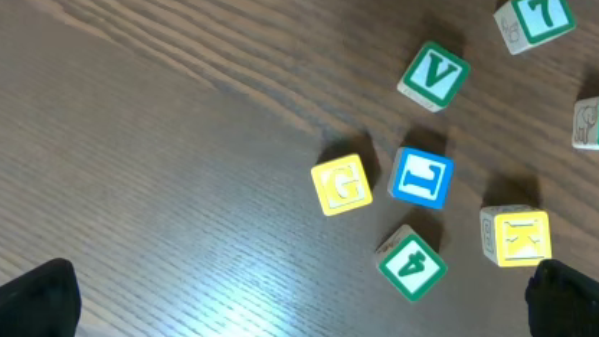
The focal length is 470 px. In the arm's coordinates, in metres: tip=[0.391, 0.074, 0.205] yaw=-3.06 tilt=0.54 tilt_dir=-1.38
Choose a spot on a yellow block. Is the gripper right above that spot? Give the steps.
Yellow block: pixel (339, 174)
Going straight down, the gripper lands at: (317, 204)
Gap right in the image ≈ 0.013 m
Gap up in the image ≈ 0.018 m
Image right, in the arm's axes = (cos(yaw), sin(yaw)) = (cos(-3.06), sin(-3.06)) = (-0.997, -0.082)
Image up, in the arm's axes = (-sin(yaw), cos(yaw)) = (0.082, -0.997)
Move = gap right · image right + gap up · image up = 0.013 · (-0.997, -0.082) + 0.018 · (0.082, -0.997) = (-0.011, -0.019) m
Target = tip + move = (0.391, 0.074) + (-0.011, -0.019) = (0.380, 0.055) m
Length of the move = √((-0.011)² + (-0.019)²) = 0.022 m
Lined up (within 0.02 m)? 0.022 ≥ 0.02, so no
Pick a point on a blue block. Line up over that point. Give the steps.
Blue block: pixel (421, 174)
Going straight down, the gripper lands at: (317, 204)
Gap right in the image ≈ 0.060 m
Gap up in the image ≈ 0.018 m
Image right, in the arm's axes = (cos(yaw), sin(yaw)) = (cos(-3.06), sin(-3.06)) = (-0.997, -0.082)
Image up, in the arm's axes = (-sin(yaw), cos(yaw)) = (0.082, -0.997)
Move = gap right · image right + gap up · image up = 0.060 · (-0.997, -0.082) + 0.018 · (0.082, -0.997) = (-0.058, -0.023) m
Target = tip + move = (0.391, 0.074) + (-0.058, -0.023) = (0.333, 0.051) m
Length of the move = √((-0.058)² + (-0.023)²) = 0.062 m
Lined up already (within 0.02 m)? 0.062 ≥ 0.02, so no
